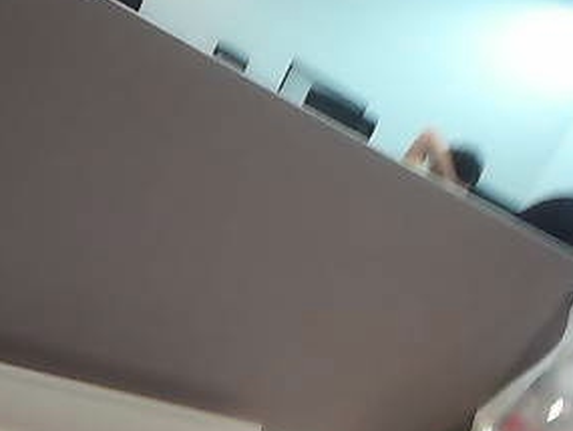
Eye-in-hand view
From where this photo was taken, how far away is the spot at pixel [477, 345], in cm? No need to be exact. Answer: Roughly 102 centimetres.
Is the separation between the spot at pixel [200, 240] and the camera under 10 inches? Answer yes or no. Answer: No.
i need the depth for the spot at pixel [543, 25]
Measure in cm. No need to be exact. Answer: Roughly 506 centimetres.
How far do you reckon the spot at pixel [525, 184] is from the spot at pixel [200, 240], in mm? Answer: It comes to 4629 millimetres.
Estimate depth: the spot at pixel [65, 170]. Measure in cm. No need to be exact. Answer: Its depth is about 69 centimetres.
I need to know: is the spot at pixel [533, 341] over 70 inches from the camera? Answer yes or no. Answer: No.
